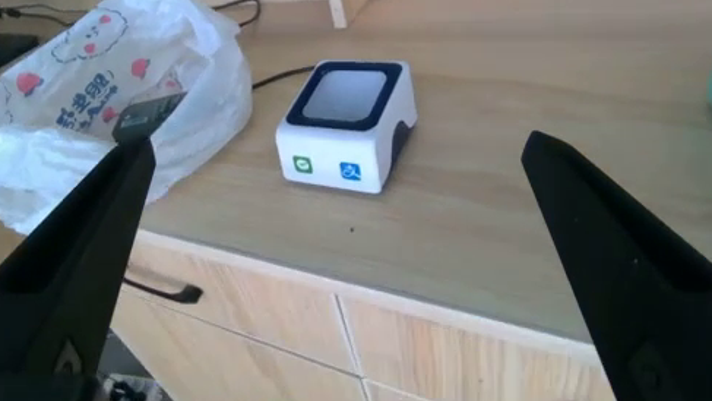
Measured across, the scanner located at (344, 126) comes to 109 millimeters.
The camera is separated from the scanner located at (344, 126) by 378 millimeters.
